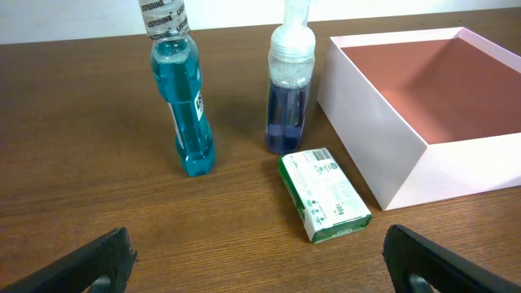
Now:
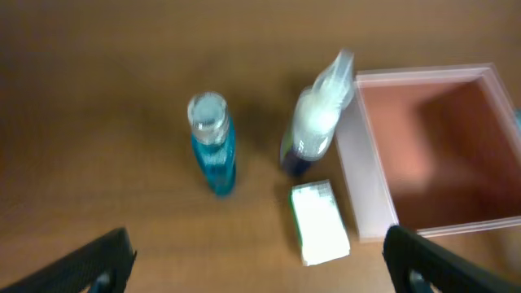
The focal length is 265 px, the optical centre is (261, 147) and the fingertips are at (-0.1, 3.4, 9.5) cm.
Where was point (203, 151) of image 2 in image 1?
[157, 52]
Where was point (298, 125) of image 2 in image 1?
[272, 61]
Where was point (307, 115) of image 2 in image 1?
[277, 40]
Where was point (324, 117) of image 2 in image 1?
[296, 35]
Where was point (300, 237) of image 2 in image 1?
[302, 205]
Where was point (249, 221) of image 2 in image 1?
[234, 201]
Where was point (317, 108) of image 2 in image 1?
[286, 30]
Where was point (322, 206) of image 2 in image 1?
[324, 168]
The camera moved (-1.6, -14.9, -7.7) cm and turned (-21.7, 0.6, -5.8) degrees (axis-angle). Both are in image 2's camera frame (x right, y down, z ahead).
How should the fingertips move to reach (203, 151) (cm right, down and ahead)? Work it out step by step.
Match in image 1: (157, 52)
Lens distortion: small
Corrected for the turn = (157, 52) rotated by (21.7, -0.6, 5.8) degrees = (144, -102)
Disparity in y = -102 - 151 = -253 px
Pixels from centre = -102 - 147 = -249 px
Depth = (focal length * move down - pixels from centre * move ahead) / disparity = (265 * (-14.9) - (-249) * (-7.7)) / (-253) = (-3948.5 - 1917.3) / (-253) = -5865.8 / (-253) = 23.2 cm
Right of the camera = (x - centre x) * depth / focal length = (203 - 261) * 23.2 / 265 = -5.1 cm
Down from the camera = (y - centre y) * depth / focal length = (151 - 147) * 23.2 / 265 = 0.4 cm
Offset = (right, down, depth) - fingertips = (-5.1, 0.4, 23.2) - (-0.1, 3.4, 9.5) = (-5.0, -3.0, 13.7) cm
Is that point where the fingertips would close? no
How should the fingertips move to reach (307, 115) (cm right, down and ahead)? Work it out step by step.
Match in image 1: (277, 40)
Lens distortion: small
Corrected for the turn = (277, 40) rotated by (21.7, -0.6, 5.8) degrees = (298, -103)
Disparity in y = -103 - 115 = -218 px
Pixels from centre = -103 - 147 = -250 px
Depth = (focal length * move down - pixels from centre * move ahead) / disparity = (265 * (-14.9) - (-250) * (-7.7)) / (-218) = (-3948.5 - 1925) / (-218) = -5873.5 / (-218) = 26.9 cm
Right of the camera = (x - centre x) * depth / focal length = (307 - 261) * 26.9 / 265 = 4.7 cm
Down from the camera = (y - centre y) * depth / focal length = (115 - 147) * 26.9 / 265 = -3.2 cm
Offset = (right, down, depth) - fingertips = (4.7, -3.2, 26.9) - (-0.1, 3.4, 9.5) = (4.8, -6.6, 17.4) cm
Is that point where the fingertips would close? no
